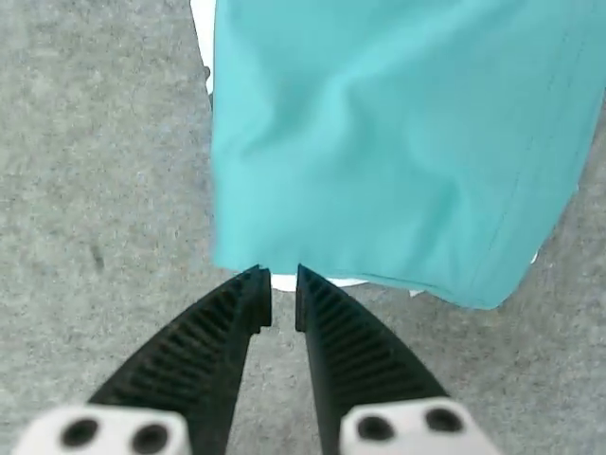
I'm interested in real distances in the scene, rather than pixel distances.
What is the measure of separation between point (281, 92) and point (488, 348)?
197mm

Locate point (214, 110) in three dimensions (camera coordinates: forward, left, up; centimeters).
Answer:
(19.6, 3.8, 5.1)

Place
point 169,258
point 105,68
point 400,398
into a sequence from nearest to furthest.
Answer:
point 400,398 < point 105,68 < point 169,258

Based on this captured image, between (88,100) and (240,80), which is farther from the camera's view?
(88,100)

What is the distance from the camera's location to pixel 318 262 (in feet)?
0.684

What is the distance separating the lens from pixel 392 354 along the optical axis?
0.095m

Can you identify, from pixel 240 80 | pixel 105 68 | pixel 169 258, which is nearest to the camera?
pixel 240 80

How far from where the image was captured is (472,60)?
20.1cm

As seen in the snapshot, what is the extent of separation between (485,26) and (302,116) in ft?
0.307

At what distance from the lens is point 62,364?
0.258 metres

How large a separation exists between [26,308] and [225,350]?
205 millimetres

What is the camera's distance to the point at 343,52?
0.193 meters

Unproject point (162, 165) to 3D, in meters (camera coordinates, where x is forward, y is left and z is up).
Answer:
(0.226, 0.071, 0.030)

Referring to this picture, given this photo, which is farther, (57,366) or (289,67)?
(57,366)

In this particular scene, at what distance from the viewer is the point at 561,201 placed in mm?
230

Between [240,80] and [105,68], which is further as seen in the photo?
[105,68]

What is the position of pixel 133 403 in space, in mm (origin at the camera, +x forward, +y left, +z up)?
(81, 31, -34)

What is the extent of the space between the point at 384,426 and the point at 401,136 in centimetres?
15.4

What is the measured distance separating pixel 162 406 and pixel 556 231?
0.780 ft

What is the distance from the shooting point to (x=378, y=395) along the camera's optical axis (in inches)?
3.33

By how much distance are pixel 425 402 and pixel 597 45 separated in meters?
0.216

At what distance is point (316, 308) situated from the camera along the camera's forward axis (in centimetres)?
11.6

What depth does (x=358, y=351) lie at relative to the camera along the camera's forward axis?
9.8 centimetres
